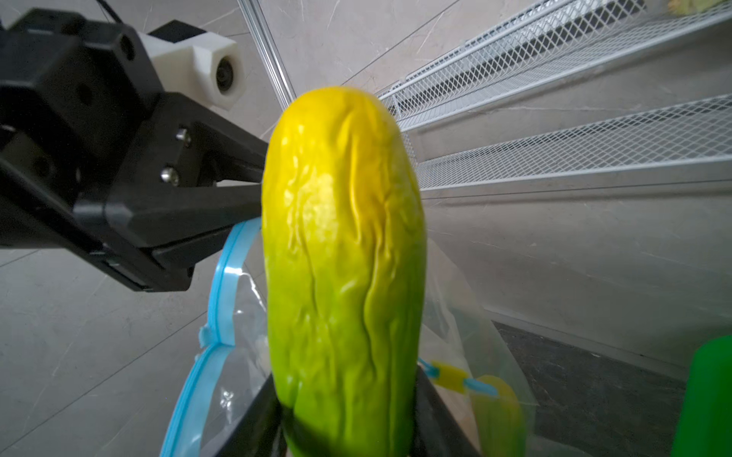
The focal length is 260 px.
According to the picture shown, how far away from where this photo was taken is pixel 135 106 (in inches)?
4.09

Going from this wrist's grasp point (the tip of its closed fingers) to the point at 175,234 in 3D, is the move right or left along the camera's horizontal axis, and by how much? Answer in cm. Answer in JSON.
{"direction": "left", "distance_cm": 6.9}

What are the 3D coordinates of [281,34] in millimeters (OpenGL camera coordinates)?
(-165, 424, -596)

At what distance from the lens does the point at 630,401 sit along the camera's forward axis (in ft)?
0.997

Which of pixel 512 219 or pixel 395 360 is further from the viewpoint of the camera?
pixel 512 219

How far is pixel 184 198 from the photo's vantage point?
9.6cm

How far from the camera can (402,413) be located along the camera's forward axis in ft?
0.216

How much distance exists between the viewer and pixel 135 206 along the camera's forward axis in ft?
0.286

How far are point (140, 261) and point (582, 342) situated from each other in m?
0.542

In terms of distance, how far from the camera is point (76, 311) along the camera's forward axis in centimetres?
46.2

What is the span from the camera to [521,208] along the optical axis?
377mm

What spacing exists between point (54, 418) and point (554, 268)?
0.872 metres

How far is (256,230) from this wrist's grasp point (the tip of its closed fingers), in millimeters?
66

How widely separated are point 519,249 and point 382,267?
43.4 cm

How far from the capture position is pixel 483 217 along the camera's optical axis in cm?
43.1

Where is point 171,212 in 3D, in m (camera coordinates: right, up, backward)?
(-0.065, 0.005, -0.092)

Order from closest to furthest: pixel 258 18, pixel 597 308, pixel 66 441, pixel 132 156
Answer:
1. pixel 132 156
2. pixel 597 308
3. pixel 66 441
4. pixel 258 18

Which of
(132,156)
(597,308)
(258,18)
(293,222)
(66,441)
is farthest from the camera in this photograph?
(258,18)

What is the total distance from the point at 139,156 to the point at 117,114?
1.8 cm

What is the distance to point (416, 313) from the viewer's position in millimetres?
67

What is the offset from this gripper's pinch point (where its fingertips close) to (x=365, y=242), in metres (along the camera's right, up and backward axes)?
(0.002, 0.048, 0.036)

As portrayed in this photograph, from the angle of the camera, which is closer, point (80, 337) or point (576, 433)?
point (576, 433)

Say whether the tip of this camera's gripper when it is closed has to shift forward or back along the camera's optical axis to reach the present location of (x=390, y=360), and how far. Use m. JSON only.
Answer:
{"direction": "back", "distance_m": 0.032}

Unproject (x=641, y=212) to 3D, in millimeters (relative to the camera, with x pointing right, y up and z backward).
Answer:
(321, 17, -283)

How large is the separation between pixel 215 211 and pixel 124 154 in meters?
0.040

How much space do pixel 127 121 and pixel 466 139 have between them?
40.2 centimetres

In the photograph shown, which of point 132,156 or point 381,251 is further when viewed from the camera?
point 132,156
